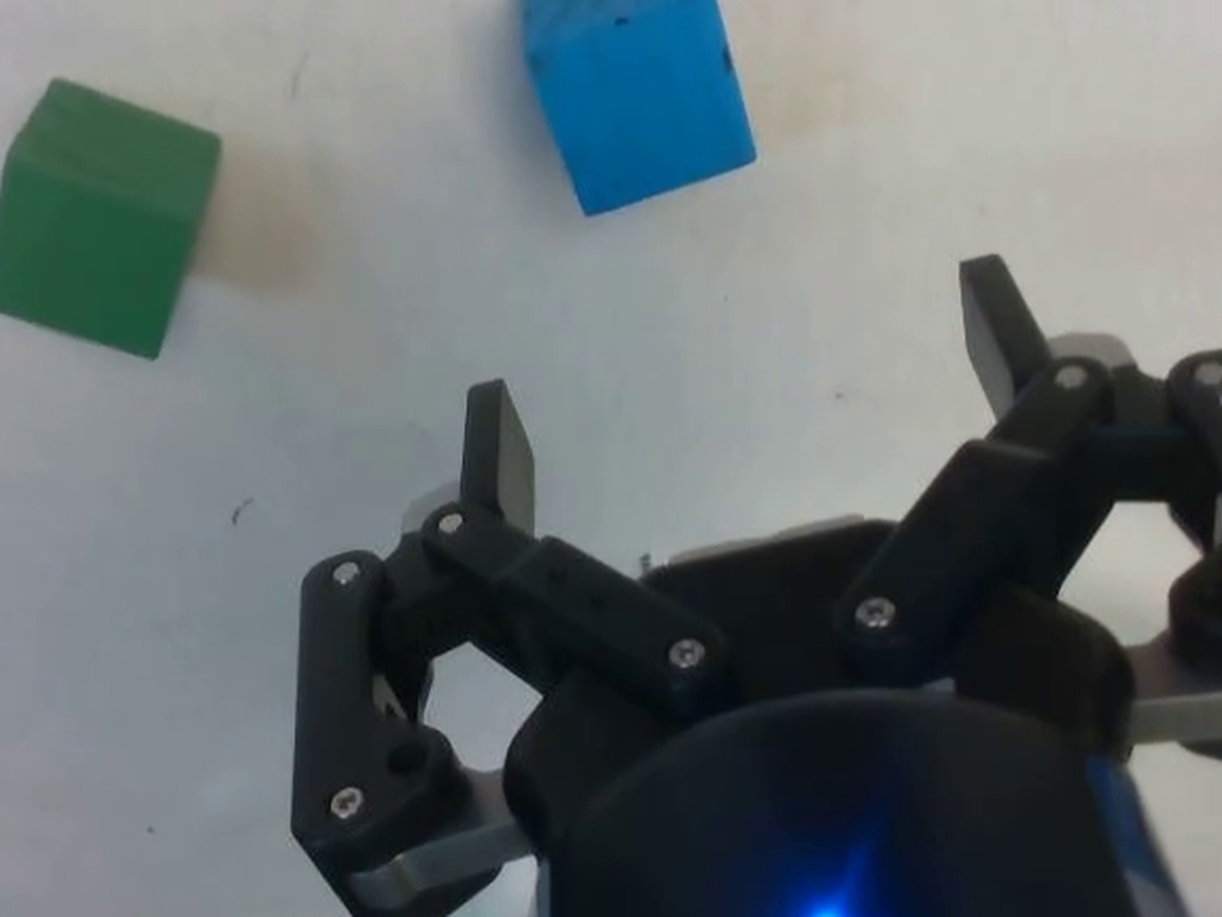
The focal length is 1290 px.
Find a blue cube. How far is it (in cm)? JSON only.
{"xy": [641, 88], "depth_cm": 32.8}
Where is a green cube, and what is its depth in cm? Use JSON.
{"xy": [105, 217], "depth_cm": 34.9}
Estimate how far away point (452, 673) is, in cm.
55.0
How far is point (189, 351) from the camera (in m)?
0.438
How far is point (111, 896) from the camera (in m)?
0.657
